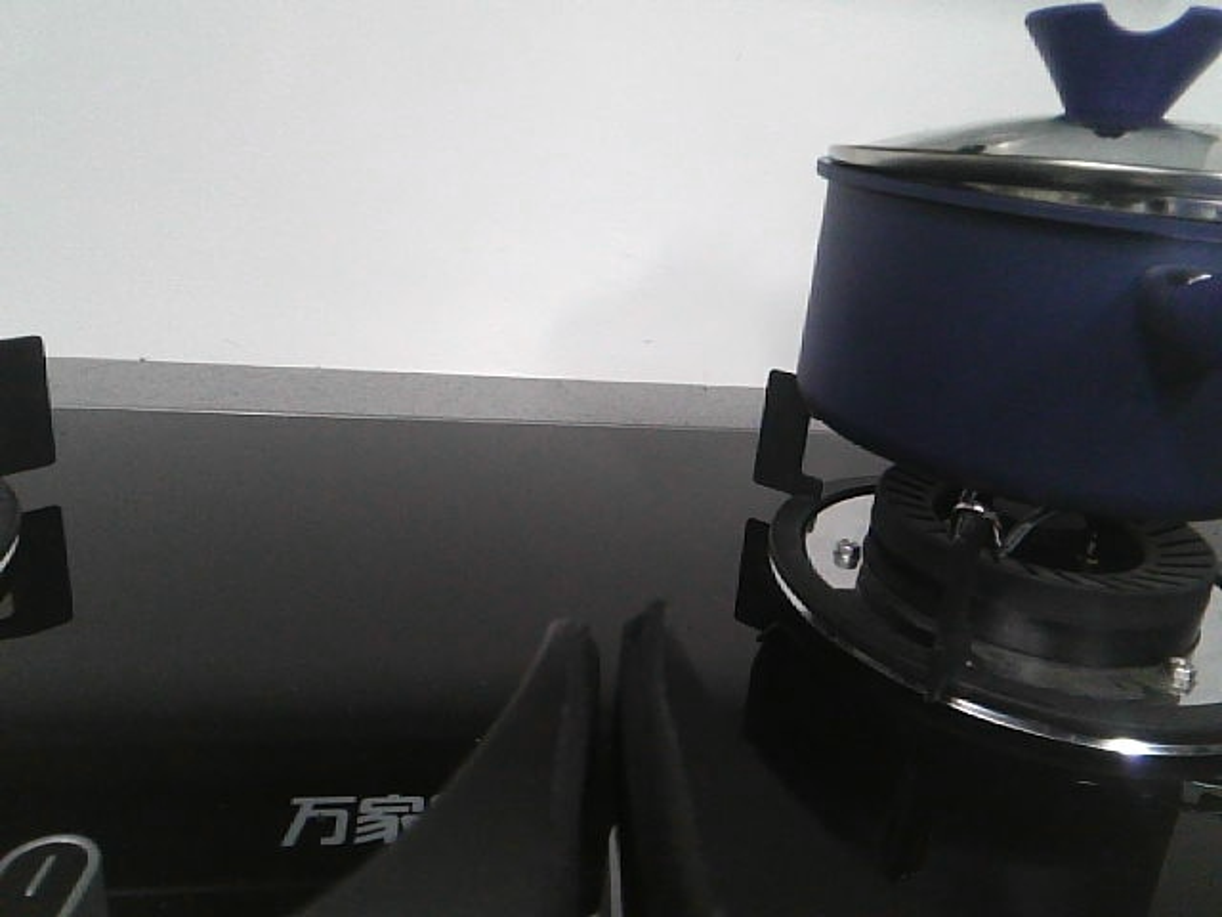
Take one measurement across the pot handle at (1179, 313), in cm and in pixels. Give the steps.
Actual size ~ 2.7 cm
Edges: (1179, 266), (1179, 375)
Apparent size = 375 - 266 = 109 px
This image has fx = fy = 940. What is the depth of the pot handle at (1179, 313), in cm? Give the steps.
Depth = focal length * actual size / apparent size = 940 * 2.7 / 109 = 23.3 cm
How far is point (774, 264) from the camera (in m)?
0.571
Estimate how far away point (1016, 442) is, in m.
0.266
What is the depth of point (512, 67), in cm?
51.3
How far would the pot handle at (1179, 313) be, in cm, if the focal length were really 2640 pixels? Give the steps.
Depth = focal length * actual size / apparent size = 2640 * 2.7 / 109 = 65.4 cm
